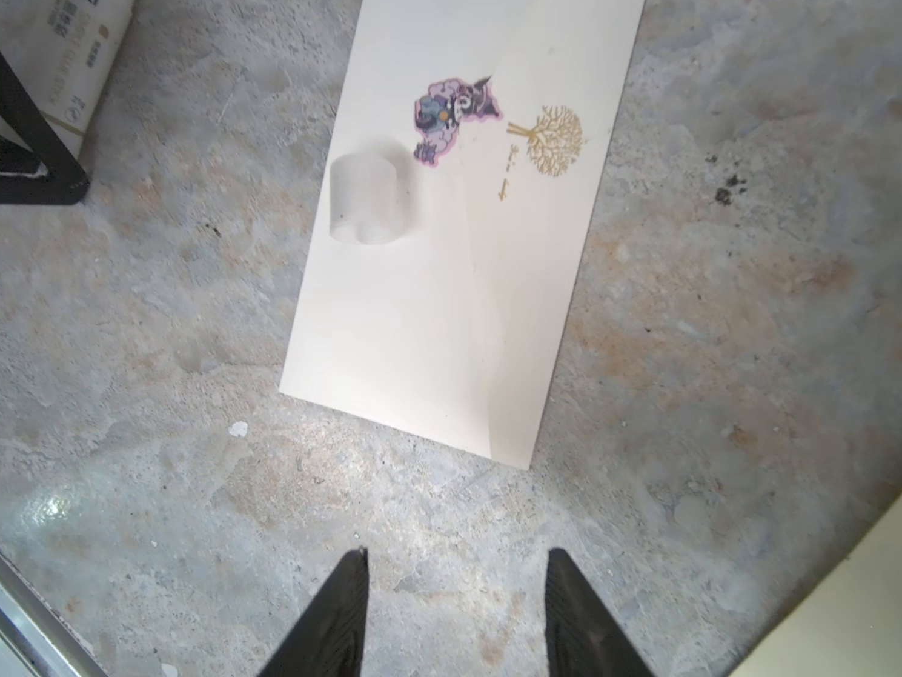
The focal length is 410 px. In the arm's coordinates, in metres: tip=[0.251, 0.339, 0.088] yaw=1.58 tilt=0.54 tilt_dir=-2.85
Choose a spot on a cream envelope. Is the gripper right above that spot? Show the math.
Cream envelope: pixel (494, 39)
Where the gripper would land: (472, 483)
Gap right in the image ~ 0.010 m
Gap up in the image ~ 0.167 m
Image right, in the arm's axes = (cos(yaw), sin(yaw)) = (cos(1.58), sin(1.58)) = (-0.009, 1.000)
Image up, in the arm's axes = (-sin(yaw), cos(yaw)) = (-1.000, -0.009)
Move = gap right * image right + gap up * image up = 0.010 * (-0.009, 1.000) + 0.167 * (-1.000, -0.009) = (-0.167, 0.008) m
Goal = tip + move = (0.251, 0.339) + (-0.167, 0.008) = (0.084, 0.347) m
Length of the move = sqrt((-0.167)**2 + 0.008**2) = 0.167 m
Lined up (within 0.02 m)? 0.167 >= 0.02, so no
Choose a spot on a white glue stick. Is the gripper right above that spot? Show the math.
White glue stick: pixel (82, 21)
Where the gripper would land: (472, 483)
Gap right in the image ~ -0.179 m
Gap up in the image ~ 0.195 m
Image right, in the arm's axes = (cos(yaw), sin(yaw)) = (cos(1.58), sin(1.58)) = (-0.009, 1.000)
Image up, in the arm's axes = (-sin(yaw), cos(yaw)) = (-1.000, -0.009)
Move = gap right * image right + gap up * image up = -0.179 * (-0.009, 1.000) + 0.195 * (-1.000, -0.009) = (-0.193, -0.181) m
Goal = tip + move = (0.251, 0.339) + (-0.193, -0.181) = (0.058, 0.158) m
Length of the move = sqrt((-0.193)**2 + (-0.181)**2) = 0.265 m
Lined up (within 0.02 m)? 0.265 >= 0.02, so no
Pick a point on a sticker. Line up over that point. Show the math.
Sticker: pixel (457, 102)
Where the gripper would land: (472, 483)
Gap right in the image ~ -0.006 m
Gap up in the image ~ 0.144 m
Image right, in the arm's axes = (cos(yaw), sin(yaw)) = (cos(1.58), sin(1.58)) = (-0.009, 1.000)
Image up, in the arm's axes = (-sin(yaw), cos(yaw)) = (-1.000, -0.009)
Move = gap right * image right + gap up * image up = -0.006 * (-0.009, 1.000) + 0.144 * (-1.000, -0.009) = (-0.144, -0.007) m
Goal = tip + move = (0.251, 0.339) + (-0.144, -0.007) = (0.107, 0.332) m
Length of the move = sqrt((-0.144)**2 + (-0.007)**2) = 0.144 m
Lined up before the move (within 0.02 m)? 0.144 >= 0.02, so no
